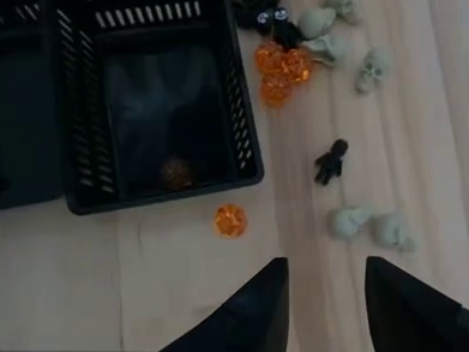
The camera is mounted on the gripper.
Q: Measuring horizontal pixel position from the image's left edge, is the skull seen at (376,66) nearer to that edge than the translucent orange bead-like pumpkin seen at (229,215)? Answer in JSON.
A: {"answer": "no"}
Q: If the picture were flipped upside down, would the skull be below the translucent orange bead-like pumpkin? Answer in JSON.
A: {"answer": "yes"}
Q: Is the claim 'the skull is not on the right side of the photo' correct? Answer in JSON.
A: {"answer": "no"}
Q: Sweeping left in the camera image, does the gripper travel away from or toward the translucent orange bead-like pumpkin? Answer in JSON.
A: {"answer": "toward"}
